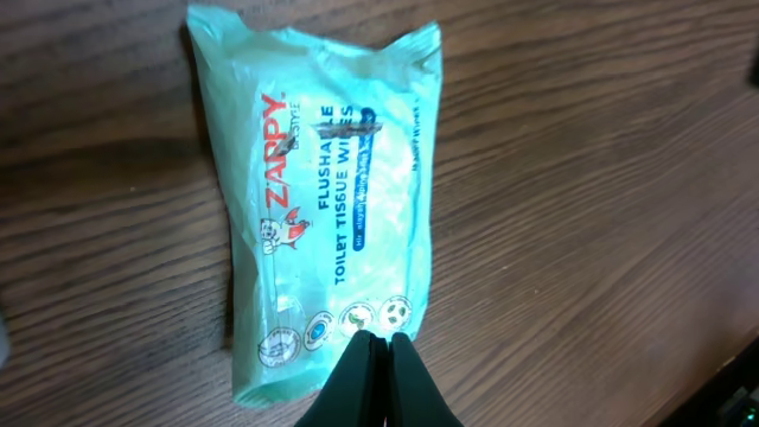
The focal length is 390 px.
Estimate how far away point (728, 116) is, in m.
0.266
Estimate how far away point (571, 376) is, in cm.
26.1
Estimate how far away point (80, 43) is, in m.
0.103
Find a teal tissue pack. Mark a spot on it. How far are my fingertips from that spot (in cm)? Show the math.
Where the fingertips would meet: at (376, 351), depth ≈ 9.5 cm
Teal tissue pack: at (320, 104), depth ≈ 11.1 cm
Forward = object depth − fingertip depth = 11.1 − 9.5 = 1.6 cm
Right of the fingertips ≈ -1.6 cm
Down from the fingertips ≈ -6.5 cm
Distance = √(forward² + right² + down²) = √(1.6² + (-1.6)² + (-6.5)²) = 6.9 cm
